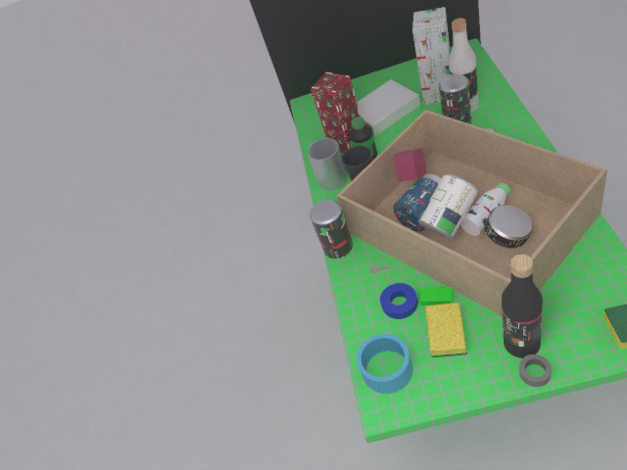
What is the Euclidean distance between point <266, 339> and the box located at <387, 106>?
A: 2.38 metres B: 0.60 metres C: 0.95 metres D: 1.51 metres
C: 0.95 metres
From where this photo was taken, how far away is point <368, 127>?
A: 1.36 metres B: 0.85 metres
A: 1.36 metres
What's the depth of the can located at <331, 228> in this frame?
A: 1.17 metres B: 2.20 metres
A: 1.17 metres
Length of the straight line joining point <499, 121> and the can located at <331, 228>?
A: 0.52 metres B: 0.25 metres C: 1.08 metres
A: 0.52 metres
